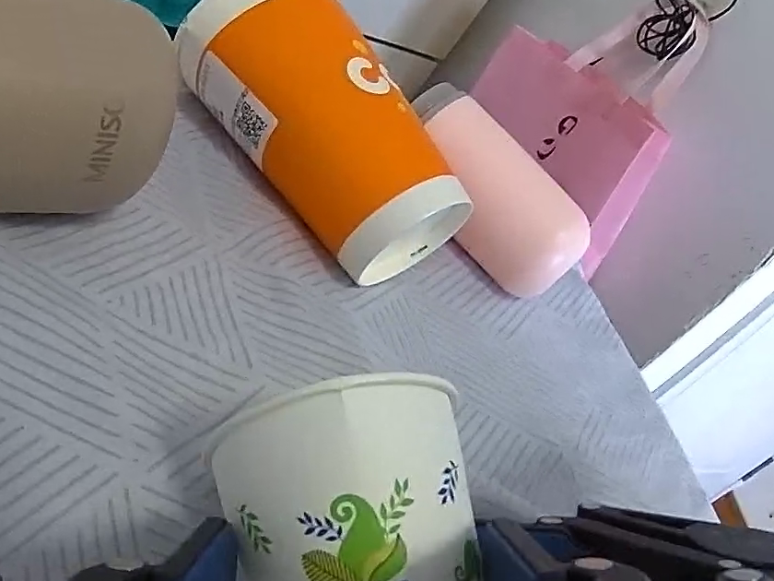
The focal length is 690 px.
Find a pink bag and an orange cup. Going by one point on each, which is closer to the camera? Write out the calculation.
Pink bag: at (603, 141), depth ≈ 81.0 cm
Orange cup: at (275, 58), depth ≈ 25.9 cm
Comparison: 25.9 < 81.0
Answer: orange cup
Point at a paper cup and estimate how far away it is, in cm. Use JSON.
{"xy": [342, 483], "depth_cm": 13.5}
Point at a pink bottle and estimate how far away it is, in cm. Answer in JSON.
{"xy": [526, 233], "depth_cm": 32.8}
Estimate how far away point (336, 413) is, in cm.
13.6
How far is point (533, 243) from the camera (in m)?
0.33
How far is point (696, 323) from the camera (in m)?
0.79
